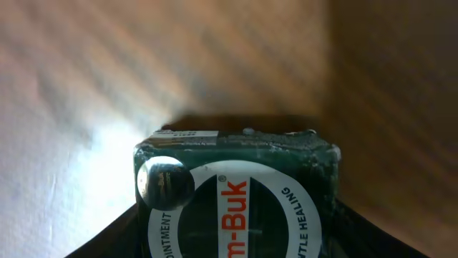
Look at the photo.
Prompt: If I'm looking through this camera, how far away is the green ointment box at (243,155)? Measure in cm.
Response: 6.3 centimetres

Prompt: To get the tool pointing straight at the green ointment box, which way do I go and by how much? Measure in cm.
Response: 0.5 centimetres to the right, then 3.8 centimetres up

